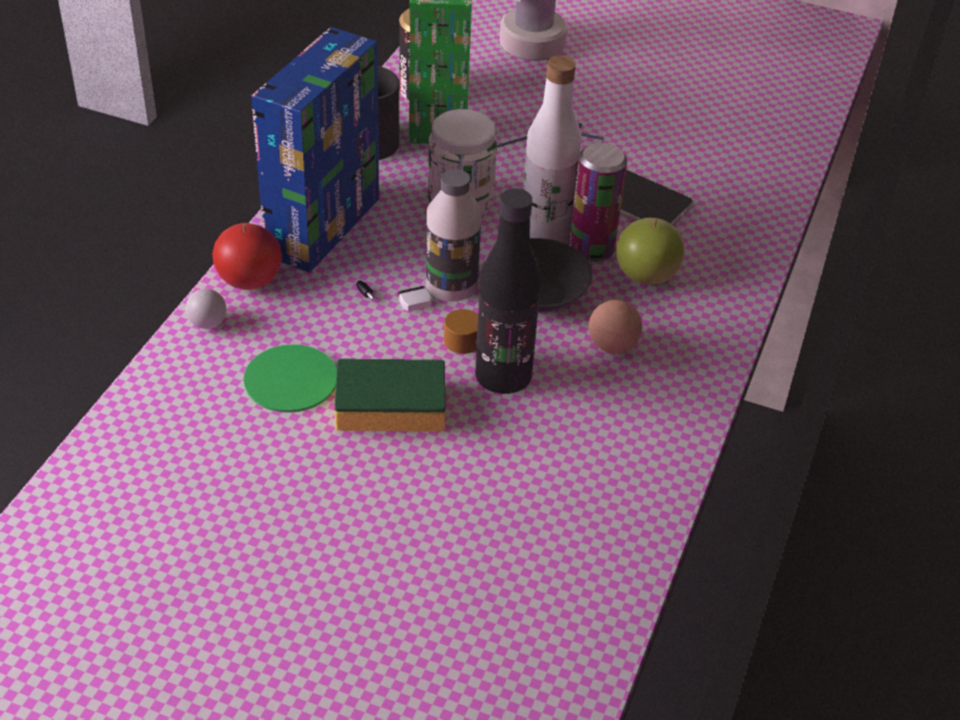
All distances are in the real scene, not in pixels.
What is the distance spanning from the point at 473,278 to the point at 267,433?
0.30 meters

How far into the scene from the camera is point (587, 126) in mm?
1796

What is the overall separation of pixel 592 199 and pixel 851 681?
103.0cm

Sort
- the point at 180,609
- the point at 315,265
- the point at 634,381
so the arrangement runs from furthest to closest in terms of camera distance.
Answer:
the point at 315,265 → the point at 634,381 → the point at 180,609

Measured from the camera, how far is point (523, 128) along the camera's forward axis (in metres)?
1.79

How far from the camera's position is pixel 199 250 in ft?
9.33

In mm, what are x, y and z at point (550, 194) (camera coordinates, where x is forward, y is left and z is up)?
(1558, -79, 185)

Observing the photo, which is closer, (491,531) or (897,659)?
(491,531)

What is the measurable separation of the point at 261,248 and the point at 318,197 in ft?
0.28

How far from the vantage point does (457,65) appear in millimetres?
1674

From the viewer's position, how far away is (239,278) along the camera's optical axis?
1.50 meters

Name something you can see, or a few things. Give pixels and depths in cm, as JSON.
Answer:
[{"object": "cylinder", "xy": [461, 331], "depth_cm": 146.6}, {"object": "bottle", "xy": [553, 155], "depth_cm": 152.1}]

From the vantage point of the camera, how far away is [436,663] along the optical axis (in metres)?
1.21

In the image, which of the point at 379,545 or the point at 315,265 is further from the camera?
the point at 315,265

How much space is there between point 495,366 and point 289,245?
296 mm

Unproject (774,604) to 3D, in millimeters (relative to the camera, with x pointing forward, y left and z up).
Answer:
(2267, -478, -397)

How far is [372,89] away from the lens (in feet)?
5.08

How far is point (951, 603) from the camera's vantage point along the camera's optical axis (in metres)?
2.28
